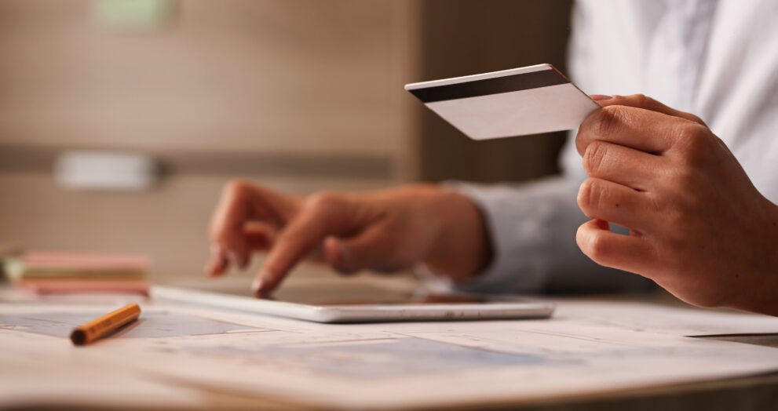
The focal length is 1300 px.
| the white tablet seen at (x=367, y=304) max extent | 8.5 inches |
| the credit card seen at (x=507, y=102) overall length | 3.6 inches |
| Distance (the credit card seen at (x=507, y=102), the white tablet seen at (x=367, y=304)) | 6.2 inches |
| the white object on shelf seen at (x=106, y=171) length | 4.4 inches |
